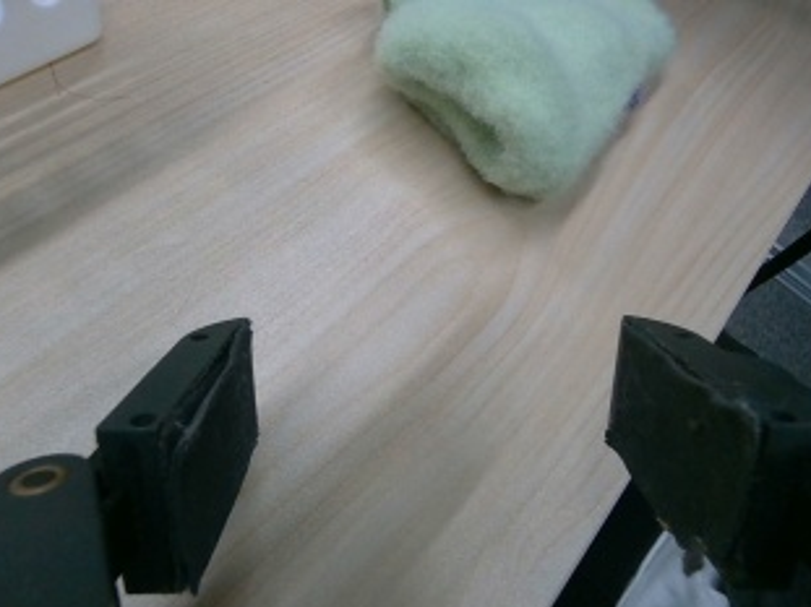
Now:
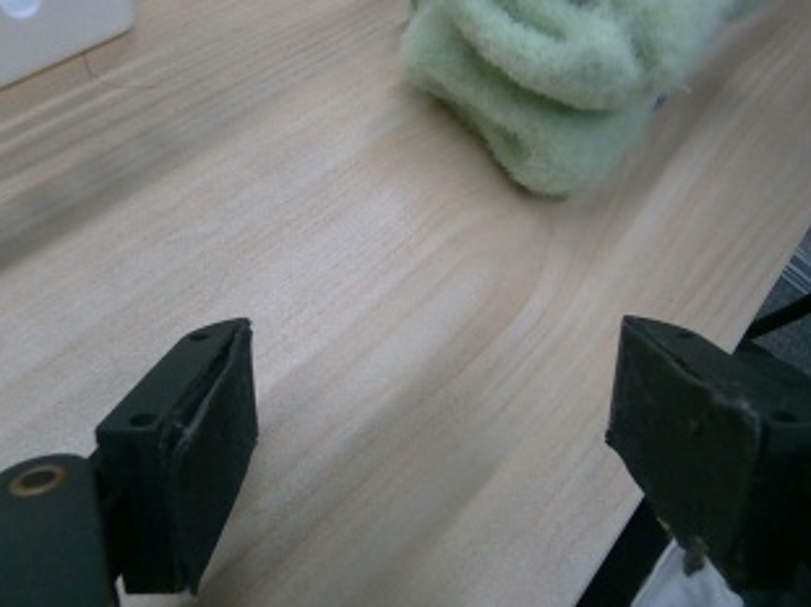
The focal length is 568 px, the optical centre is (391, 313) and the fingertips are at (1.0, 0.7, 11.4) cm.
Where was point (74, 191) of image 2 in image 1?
[40, 203]
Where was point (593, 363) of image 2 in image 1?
[566, 368]
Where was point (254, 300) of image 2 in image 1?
[223, 311]
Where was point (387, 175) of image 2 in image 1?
[357, 184]
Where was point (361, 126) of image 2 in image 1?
[332, 134]
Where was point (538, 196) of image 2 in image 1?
[511, 198]
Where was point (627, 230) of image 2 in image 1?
[600, 233]
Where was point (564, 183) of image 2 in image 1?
[536, 180]
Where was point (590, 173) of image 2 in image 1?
[563, 172]
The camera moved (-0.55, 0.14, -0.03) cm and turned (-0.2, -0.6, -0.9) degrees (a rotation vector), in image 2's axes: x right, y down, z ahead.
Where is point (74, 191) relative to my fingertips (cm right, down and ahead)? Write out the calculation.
Match in image 1: (40, 203)
Lens distortion: small
Corrected for the turn = (40, 203) rotated by (0.2, 0.6, 0.9) degrees = (50, 196)
Parallax in x = 50 - 74 = -24 px
Pixels from centre = 50 - 391 = -341 px
Depth = (focal length * move right - pixels from centre * move ahead) / parallax = (568 * (-0.55) - (-341) * (-0.03)) / (-24) = (-312.4 - 10.23) / (-24) = -322.63 / (-24) = 13.4 cm
Right of the camera = (x - centre x) * depth / focal length = (74 - 391) * 13.4 / 568 = -7.5 cm
Down from the camera = (y - centre y) * depth / focal length = (191 - 313) * 13.4 / 568 = -2.9 cm
Offset = (right, down, depth) - fingertips = (-7.5, -2.9, 13.4) - (1.0, 0.7, 11.4) = (-8.5, -3.6, 2.0) cm
If I closed now, would that point be between the fingertips? no
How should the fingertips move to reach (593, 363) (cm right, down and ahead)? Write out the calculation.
Match in image 1: (566, 368)
Lens distortion: small
Corrected for the turn = (566, 368) rotated by (0.2, 0.6, 0.9) degrees = (572, 369)
Parallax in x = 572 - 593 = -21 px
Pixels from centre = 572 - 391 = 181 px
Depth = (focal length * move right - pixels from centre * move ahead) / parallax = (568 * (-0.55) - 181 * (-0.03)) / (-21) = (-312.4 - (-5.43)) / (-21) = -306.97 / (-21) = 14.6 cm
Right of the camera = (x - centre x) * depth / focal length = (593 - 391) * 14.6 / 568 = 5.2 cm
Down from the camera = (y - centre y) * depth / focal length = (363 - 313) * 14.6 / 568 = 1.3 cm
Offset = (right, down, depth) - fingertips = (5.2, 1.3, 14.6) - (1.0, 0.7, 11.4) = (4.2, 0.6, 3.2) cm
If I closed now, would that point be between the fingertips? no
